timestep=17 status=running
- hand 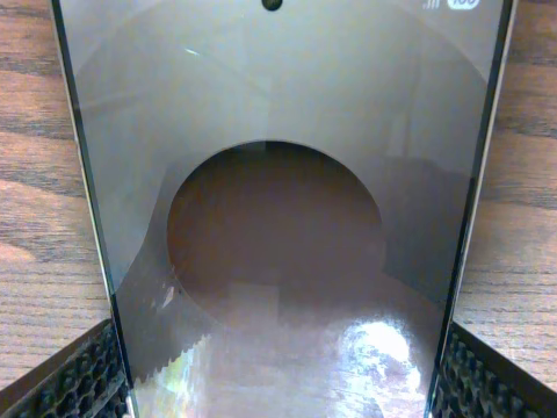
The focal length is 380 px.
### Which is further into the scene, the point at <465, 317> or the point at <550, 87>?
The point at <465, 317>.

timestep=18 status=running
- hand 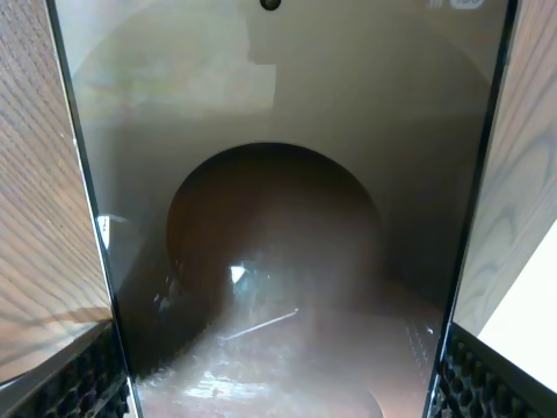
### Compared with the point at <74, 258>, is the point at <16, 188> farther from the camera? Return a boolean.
False

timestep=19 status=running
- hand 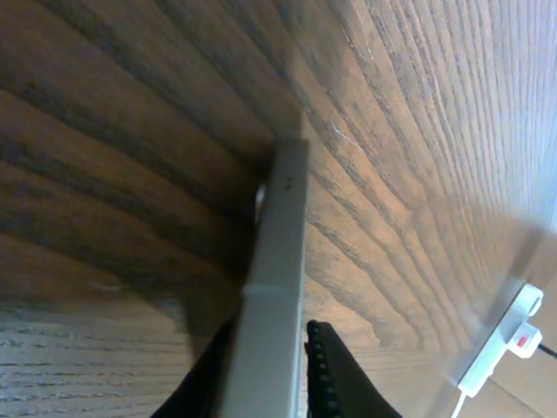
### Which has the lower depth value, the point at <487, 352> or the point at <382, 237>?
The point at <382, 237>.

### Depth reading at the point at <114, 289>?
Around 8.1 cm.

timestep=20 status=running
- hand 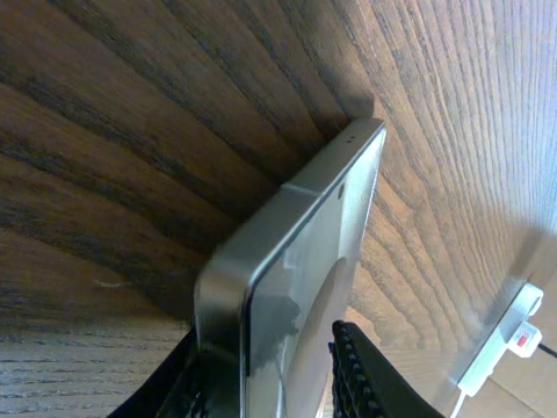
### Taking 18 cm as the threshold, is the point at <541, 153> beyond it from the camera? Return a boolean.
True

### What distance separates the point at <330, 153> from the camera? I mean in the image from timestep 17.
Around 7.2 cm.

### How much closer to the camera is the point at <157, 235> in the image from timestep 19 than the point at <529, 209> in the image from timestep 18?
34.0 cm.

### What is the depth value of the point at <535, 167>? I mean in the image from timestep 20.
Around 29.2 cm.

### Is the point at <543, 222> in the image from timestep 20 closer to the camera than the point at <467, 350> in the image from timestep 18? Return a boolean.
False

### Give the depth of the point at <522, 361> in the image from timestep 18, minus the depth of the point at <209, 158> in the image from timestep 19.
59.6 cm.

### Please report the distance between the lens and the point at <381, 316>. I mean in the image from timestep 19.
Around 20.3 cm.

